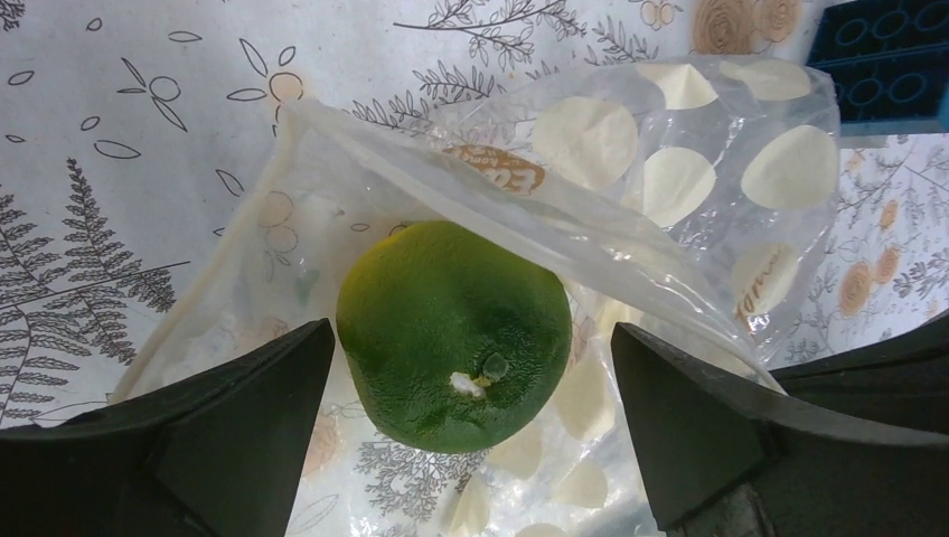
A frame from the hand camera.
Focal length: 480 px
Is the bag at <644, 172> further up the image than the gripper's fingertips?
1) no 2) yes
2
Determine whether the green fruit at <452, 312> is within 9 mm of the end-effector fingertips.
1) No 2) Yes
1
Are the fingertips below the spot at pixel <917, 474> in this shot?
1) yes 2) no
2
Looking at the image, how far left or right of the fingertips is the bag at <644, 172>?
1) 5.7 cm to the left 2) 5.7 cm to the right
2
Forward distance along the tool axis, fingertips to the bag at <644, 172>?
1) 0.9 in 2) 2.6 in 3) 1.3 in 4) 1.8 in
4
